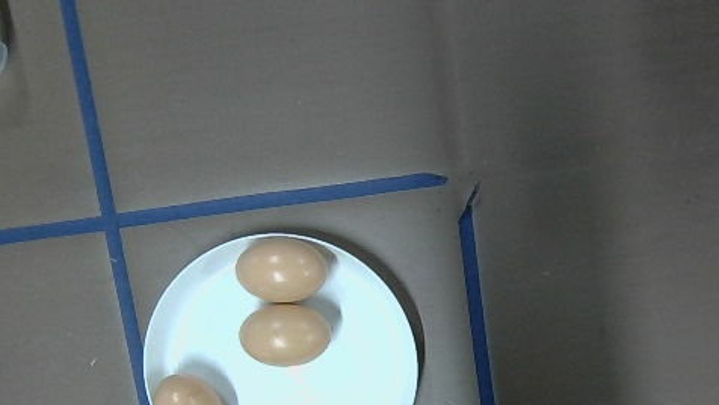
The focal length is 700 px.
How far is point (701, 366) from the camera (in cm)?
49.1
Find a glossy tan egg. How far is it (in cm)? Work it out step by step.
Location: (281, 334)
Edges: (240, 334), (330, 334)
Apparent size = 330 - 240 = 90 px
Physical size ~ 5.6 cm
Depth = focal length * physical size / apparent size = 700 * 5.6 / 90 = 43.6 cm
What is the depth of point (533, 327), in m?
0.485
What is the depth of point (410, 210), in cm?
47.3
